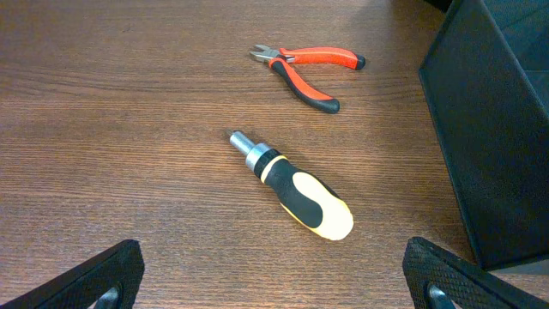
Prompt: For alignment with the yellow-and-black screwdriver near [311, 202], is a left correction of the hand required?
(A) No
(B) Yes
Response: (A) No

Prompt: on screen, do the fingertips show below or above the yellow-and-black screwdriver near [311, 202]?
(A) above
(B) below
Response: (B) below

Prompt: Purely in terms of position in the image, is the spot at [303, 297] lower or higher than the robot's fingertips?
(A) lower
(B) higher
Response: (A) lower

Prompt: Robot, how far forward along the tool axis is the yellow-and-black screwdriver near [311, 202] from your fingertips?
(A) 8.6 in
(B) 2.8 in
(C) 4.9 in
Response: (B) 2.8 in

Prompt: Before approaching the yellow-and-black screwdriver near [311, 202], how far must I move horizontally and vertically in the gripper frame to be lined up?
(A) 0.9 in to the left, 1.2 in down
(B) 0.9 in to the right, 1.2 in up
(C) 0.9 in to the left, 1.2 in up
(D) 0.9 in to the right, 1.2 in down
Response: (D) 0.9 in to the right, 1.2 in down

